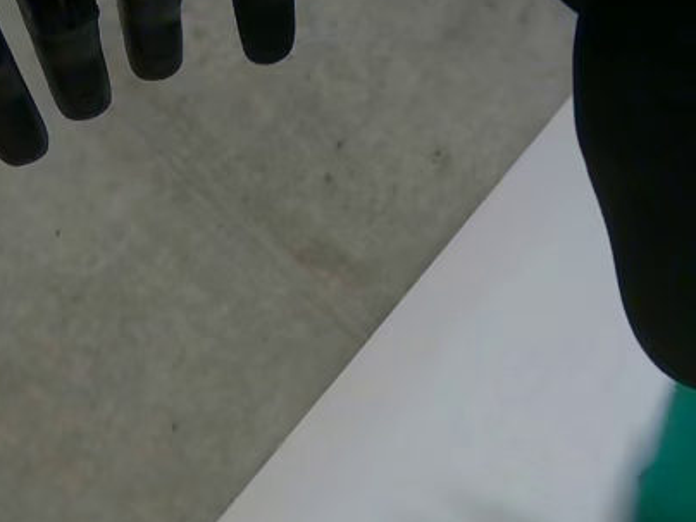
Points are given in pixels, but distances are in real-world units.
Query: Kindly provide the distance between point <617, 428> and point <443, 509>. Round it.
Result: About 12 cm, straight-line.
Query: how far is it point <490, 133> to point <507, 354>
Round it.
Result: 39 cm
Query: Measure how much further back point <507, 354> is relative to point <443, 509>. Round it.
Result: Point <507, 354> is 8 cm farther back.
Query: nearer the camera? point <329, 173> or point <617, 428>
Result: Point <617, 428>.
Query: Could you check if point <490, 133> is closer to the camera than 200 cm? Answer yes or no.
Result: Yes
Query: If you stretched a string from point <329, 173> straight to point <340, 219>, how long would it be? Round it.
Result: 5 cm or so.
